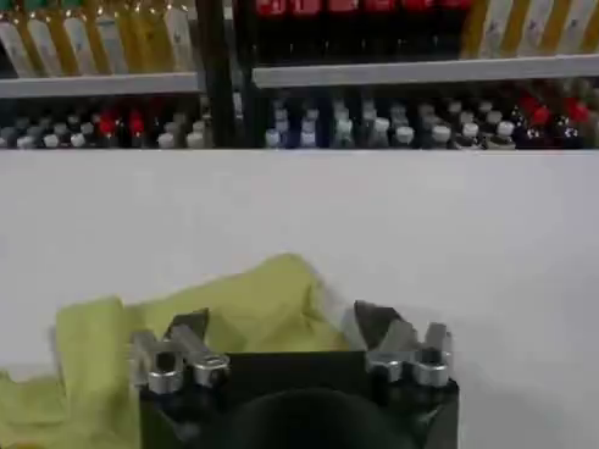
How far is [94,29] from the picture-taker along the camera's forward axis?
32.13 inches

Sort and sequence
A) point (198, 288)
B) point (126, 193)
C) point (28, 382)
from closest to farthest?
1. point (28, 382)
2. point (198, 288)
3. point (126, 193)

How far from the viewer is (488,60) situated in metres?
0.819

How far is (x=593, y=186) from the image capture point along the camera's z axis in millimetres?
339

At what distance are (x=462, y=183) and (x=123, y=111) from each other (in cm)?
90.5

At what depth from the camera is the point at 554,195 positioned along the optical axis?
0.328 metres

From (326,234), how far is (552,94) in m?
0.967

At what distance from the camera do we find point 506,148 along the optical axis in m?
0.910

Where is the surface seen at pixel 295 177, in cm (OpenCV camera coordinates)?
(-0.4, -4.1, 35.7)

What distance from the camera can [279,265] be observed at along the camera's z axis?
260 mm

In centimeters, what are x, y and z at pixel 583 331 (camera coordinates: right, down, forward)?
(15.2, 5.7, 22.3)

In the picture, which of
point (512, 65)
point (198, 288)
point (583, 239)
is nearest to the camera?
point (198, 288)

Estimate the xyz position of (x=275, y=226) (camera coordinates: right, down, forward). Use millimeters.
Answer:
(-19, 1, 300)

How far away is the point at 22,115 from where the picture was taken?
1069 millimetres

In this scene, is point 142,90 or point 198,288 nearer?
point 198,288

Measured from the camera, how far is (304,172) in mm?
362

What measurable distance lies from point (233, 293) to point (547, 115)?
0.911 metres

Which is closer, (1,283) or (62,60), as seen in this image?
(1,283)

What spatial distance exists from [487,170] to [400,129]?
1.962 ft

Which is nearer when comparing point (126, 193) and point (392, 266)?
point (392, 266)

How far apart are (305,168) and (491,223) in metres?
0.158

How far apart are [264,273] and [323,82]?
676 millimetres

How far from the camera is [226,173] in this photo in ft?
1.189
